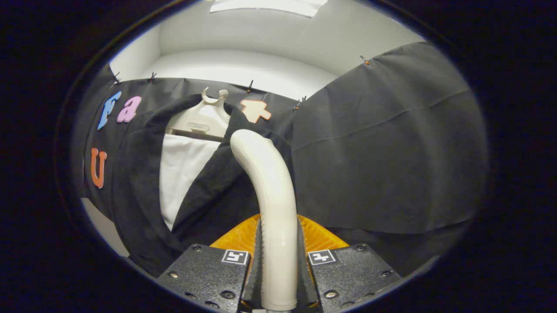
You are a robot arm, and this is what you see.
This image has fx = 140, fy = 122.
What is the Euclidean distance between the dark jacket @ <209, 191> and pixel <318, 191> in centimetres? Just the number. 42.8
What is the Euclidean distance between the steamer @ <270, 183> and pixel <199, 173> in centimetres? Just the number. 13.4
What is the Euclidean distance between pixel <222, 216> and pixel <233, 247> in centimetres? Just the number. 13.9
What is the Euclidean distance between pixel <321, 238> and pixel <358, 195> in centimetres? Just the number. 34.3
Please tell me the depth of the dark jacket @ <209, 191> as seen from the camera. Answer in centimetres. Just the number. 18.4
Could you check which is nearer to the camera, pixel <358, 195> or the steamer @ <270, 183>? steamer @ <270, 183>
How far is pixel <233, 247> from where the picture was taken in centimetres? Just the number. 7.5
